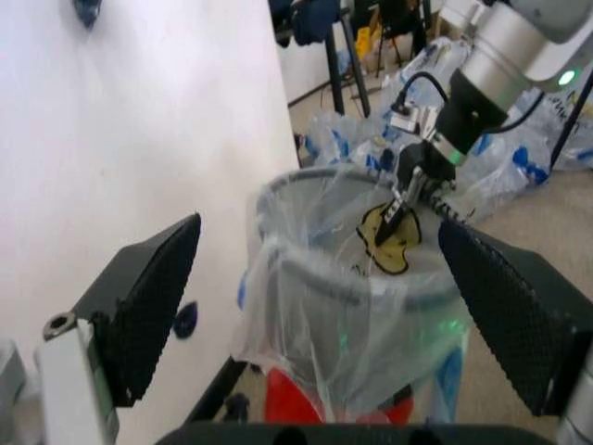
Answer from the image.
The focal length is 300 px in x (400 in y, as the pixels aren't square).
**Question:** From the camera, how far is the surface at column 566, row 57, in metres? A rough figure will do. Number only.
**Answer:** 0.32

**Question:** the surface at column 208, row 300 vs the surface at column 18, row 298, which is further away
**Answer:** surface at column 208, row 300

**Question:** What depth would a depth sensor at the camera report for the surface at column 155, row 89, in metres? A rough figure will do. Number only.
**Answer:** 0.54

